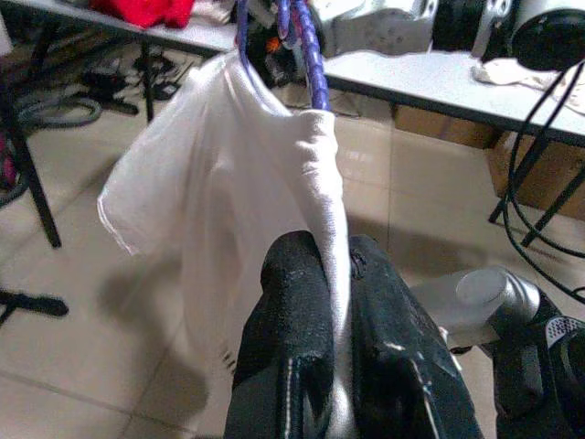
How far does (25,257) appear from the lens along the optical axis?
990 mm

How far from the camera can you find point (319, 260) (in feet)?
0.238

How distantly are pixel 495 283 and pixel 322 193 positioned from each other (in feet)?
1.114

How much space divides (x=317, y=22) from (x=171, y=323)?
2.688 feet

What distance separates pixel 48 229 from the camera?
976mm

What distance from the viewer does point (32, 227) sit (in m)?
1.061

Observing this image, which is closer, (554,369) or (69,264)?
(554,369)

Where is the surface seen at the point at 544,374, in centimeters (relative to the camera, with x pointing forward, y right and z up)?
(27.8, 18.4, -11.3)

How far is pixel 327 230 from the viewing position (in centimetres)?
7.4

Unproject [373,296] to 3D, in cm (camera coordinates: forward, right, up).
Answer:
(6.6, 1.3, -1.3)

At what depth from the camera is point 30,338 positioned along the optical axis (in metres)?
0.856

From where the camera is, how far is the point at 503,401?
0.983 ft

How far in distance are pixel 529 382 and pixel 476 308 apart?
0.277 feet

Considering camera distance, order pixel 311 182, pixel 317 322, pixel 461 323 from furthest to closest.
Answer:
pixel 461 323 > pixel 311 182 > pixel 317 322

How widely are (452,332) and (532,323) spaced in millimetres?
77

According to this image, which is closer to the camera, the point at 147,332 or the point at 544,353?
the point at 544,353

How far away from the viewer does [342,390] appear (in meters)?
0.063

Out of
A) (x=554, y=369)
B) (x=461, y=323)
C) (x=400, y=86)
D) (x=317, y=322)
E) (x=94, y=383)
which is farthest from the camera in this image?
(x=94, y=383)

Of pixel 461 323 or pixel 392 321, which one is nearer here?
pixel 392 321

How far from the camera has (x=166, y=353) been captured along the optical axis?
0.893 m

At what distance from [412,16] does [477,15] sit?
0.053 m

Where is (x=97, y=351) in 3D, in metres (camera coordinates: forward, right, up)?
(0.867, -0.472, -0.301)
